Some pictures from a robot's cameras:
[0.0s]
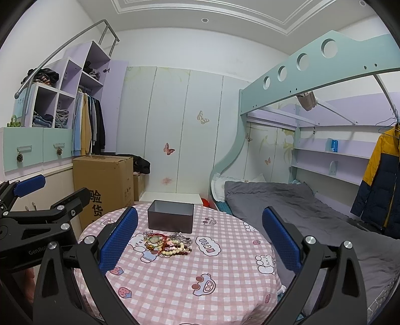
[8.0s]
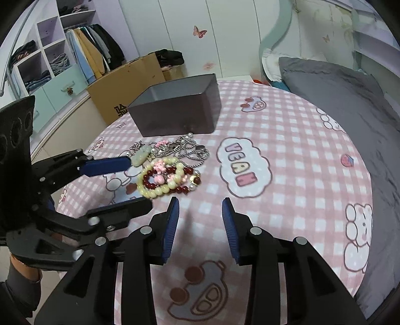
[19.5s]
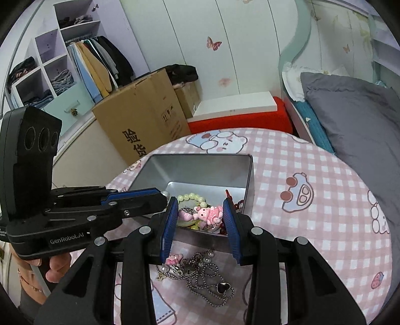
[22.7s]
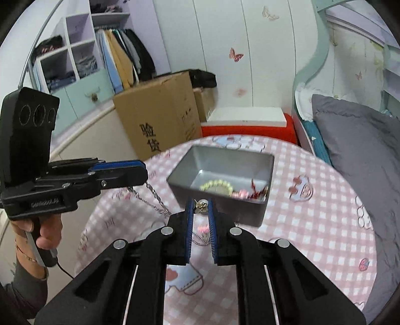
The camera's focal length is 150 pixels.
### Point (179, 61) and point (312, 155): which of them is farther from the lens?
point (179, 61)

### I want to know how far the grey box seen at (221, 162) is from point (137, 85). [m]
around 0.97 m

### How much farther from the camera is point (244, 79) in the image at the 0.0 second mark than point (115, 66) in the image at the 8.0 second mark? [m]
0.66 m

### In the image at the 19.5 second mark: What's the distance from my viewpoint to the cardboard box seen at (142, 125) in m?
around 0.79 m

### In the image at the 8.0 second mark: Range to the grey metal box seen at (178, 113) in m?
around 0.22 m

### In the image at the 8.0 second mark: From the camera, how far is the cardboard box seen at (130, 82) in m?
around 0.73 m

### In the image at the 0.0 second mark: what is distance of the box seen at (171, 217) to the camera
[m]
around 0.44 m

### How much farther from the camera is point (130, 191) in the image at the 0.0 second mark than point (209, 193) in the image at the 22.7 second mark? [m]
0.99 m

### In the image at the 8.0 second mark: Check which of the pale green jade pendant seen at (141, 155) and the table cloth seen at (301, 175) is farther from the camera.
the pale green jade pendant

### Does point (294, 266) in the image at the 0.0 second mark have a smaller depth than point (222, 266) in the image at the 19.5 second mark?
yep

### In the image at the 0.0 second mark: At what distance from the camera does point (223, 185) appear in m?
around 1.62 m

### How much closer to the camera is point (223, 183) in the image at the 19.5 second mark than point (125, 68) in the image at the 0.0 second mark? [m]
1.19 m

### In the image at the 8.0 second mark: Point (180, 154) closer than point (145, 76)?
yep

